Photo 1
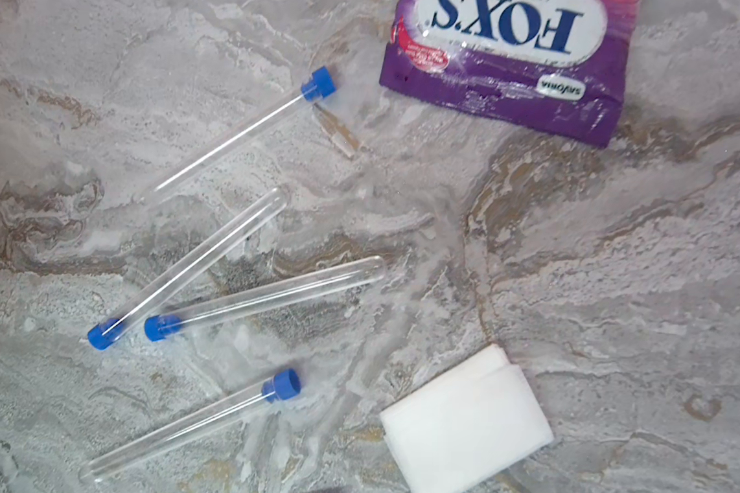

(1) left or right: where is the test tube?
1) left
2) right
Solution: 1)
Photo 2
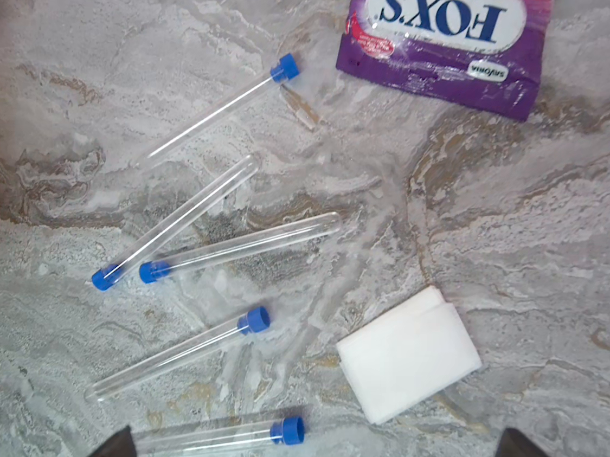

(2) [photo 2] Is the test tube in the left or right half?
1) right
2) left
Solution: 2)
